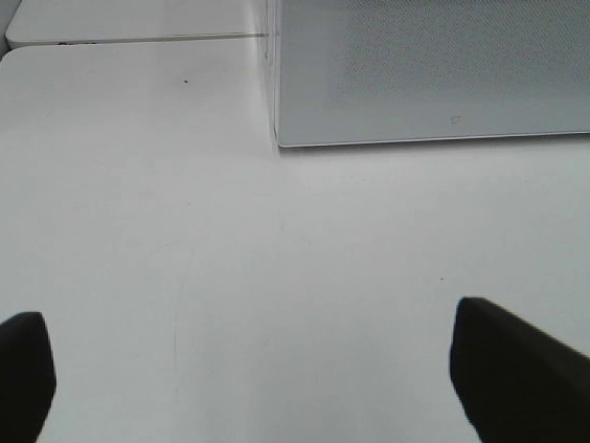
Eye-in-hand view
<question>Is the microwave at pixel [363, 70] on the gripper's right or left side?</question>
<answer>Right.</answer>
<question>How much more forward travel do the fingers need to be level with the microwave at pixel [363, 70]?</question>
<answer>0.390 m.</answer>
<question>I'm the arm. In my wrist camera, how far is the microwave at pixel [363, 70] above or below where I'm pointing?</question>
<answer>Up 0.039 m.</answer>
